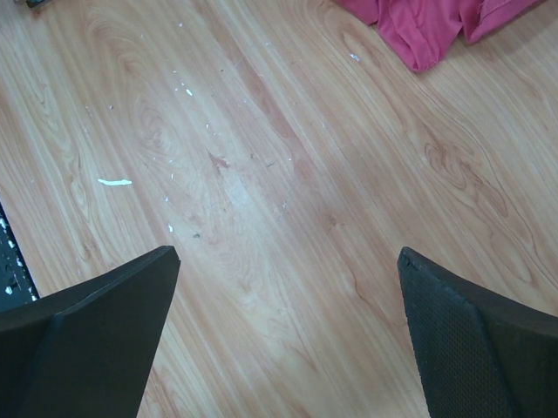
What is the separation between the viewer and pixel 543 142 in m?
0.282

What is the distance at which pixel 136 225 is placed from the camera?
0.339 m

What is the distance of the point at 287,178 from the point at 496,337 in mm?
254

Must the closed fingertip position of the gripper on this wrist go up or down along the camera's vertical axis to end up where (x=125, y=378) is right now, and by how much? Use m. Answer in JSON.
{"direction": "down", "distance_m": 0.030}

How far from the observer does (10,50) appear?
39.5 centimetres

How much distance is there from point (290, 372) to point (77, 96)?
1.062 feet

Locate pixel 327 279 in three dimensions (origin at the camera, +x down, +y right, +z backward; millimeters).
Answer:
(57, 39, -300)

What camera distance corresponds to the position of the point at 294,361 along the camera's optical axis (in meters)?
0.296

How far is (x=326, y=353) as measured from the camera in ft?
0.958

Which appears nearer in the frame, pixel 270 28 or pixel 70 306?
pixel 70 306

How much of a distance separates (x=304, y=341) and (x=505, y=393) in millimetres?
239

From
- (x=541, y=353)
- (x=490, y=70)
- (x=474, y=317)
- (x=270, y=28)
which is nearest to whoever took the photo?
(x=541, y=353)

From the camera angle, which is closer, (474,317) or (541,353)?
(541,353)

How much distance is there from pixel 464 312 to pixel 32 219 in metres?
0.388

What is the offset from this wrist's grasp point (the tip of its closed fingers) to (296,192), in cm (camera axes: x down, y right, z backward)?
(-3.3, 1.3, -16.6)

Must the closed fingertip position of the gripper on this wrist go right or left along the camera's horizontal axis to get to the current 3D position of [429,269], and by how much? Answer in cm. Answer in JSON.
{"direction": "right", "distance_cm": 4.4}

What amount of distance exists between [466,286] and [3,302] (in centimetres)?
40.1

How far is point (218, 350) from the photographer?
1.014 ft

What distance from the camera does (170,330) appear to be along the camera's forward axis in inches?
12.58

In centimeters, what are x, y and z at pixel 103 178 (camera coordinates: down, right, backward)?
(-2.8, -16.1, -35.2)

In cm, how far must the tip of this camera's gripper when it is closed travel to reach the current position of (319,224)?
16.2

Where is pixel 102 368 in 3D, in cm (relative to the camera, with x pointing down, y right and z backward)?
(4.1, -4.5, -9.8)

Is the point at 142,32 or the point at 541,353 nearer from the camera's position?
the point at 541,353

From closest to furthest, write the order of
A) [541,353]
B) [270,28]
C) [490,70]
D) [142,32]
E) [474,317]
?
[541,353], [474,317], [490,70], [270,28], [142,32]

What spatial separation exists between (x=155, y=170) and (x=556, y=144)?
0.335 metres

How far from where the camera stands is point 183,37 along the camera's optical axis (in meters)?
0.358

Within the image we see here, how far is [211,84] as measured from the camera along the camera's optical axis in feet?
1.131
